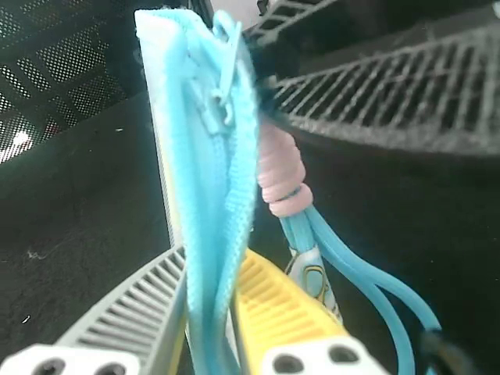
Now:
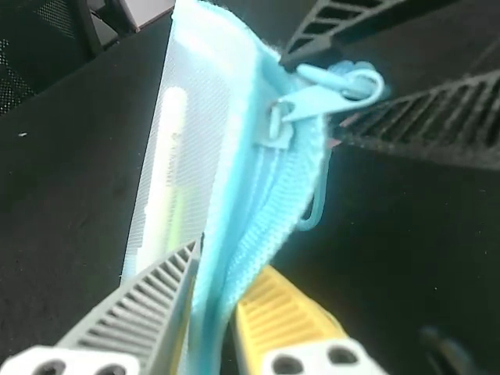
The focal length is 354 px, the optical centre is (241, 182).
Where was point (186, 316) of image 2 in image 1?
moved
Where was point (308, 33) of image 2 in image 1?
moved
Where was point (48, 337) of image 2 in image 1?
hidden
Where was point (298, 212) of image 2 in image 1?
moved
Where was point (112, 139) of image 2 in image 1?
hidden
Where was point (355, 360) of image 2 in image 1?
on the gripper
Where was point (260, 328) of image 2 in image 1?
moved
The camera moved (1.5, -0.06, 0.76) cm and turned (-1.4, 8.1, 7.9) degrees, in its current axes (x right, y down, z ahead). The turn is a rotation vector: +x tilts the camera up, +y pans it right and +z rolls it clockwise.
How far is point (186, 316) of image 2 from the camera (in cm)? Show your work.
Match in image 1: it moved, so can't triangulate
Depth ≈ 10.9 cm
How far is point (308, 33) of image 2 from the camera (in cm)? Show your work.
Match in image 1: it moved, so can't triangulate
Depth ≈ 11.1 cm
